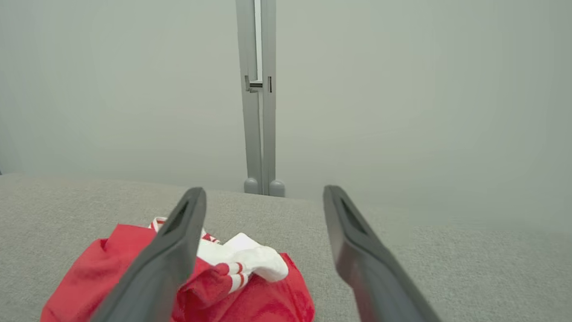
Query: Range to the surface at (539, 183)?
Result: Around 66.4 cm.
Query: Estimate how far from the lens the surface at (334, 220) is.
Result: Around 9.8 cm.
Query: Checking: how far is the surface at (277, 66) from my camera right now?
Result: Around 65.5 cm.
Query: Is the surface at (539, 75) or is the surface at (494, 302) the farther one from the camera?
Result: The surface at (539, 75).
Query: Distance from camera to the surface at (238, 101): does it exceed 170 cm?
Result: No.
